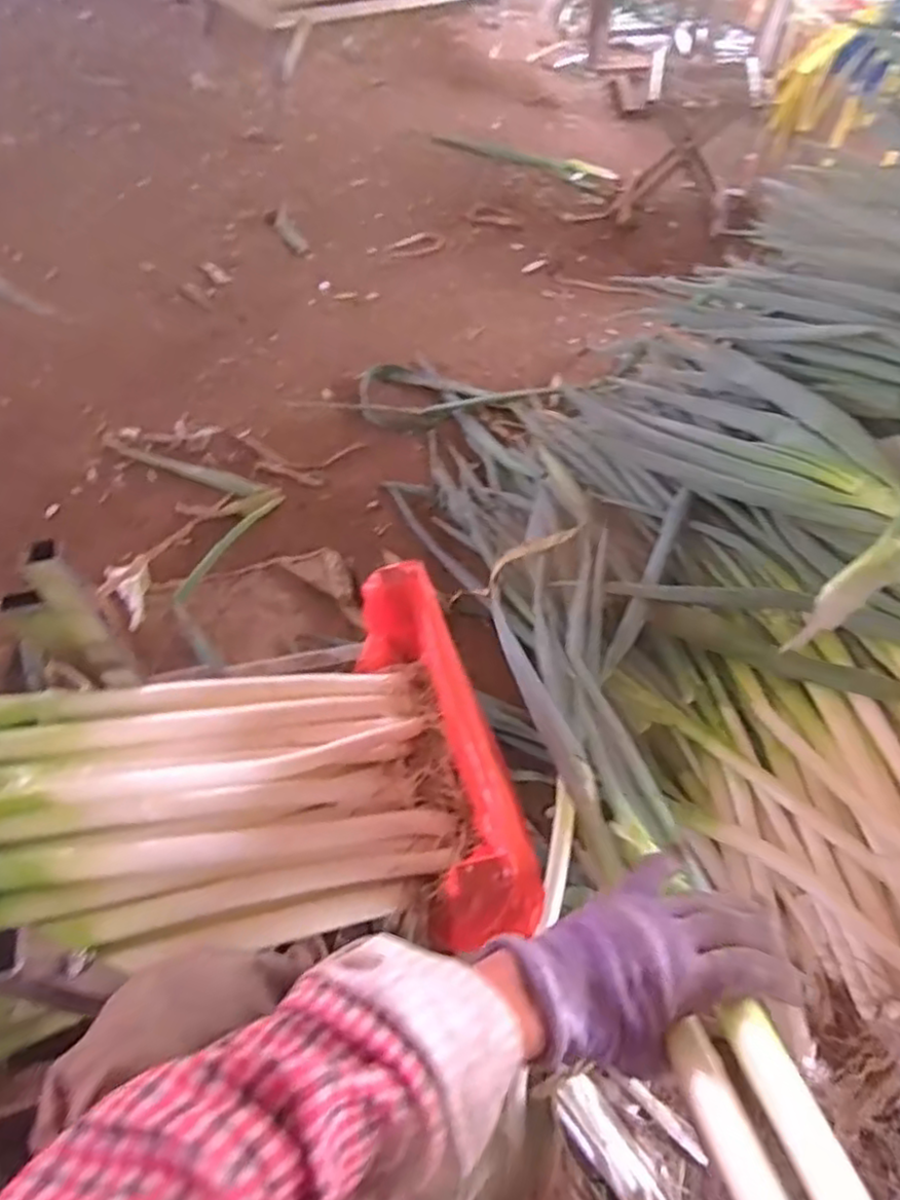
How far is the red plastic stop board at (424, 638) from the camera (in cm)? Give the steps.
Endpoints: (392, 563), (496, 938)
Actual size: about 33.2 cm
Size in the image = sqrt((496 - 392)^2 + (938 - 563)^2) = 389 px
Focal length: about 700 px
Depth = focal length * actual size / size in the image = 700 * 33.2 / 389 = 59.7 cm
